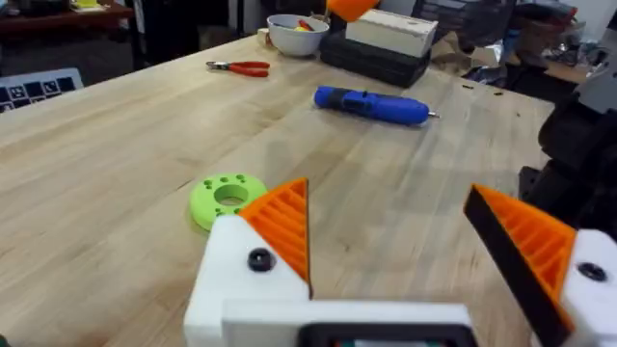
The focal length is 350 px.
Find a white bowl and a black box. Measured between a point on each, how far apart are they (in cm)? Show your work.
White bowl: at (294, 34), depth ≈ 80.1 cm
Black box: at (371, 60), depth ≈ 78.8 cm
Difference in the image plane ≈ 18.5 cm
Depth difference = 80.1 − 78.8 = 1.3 cm
Distance = √(difference in the image plane² + depth difference²) = √(18.5² + 1.3²) = 18.5 cm
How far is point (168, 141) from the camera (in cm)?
50.4
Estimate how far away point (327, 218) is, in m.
0.41
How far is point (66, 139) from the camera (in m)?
0.48
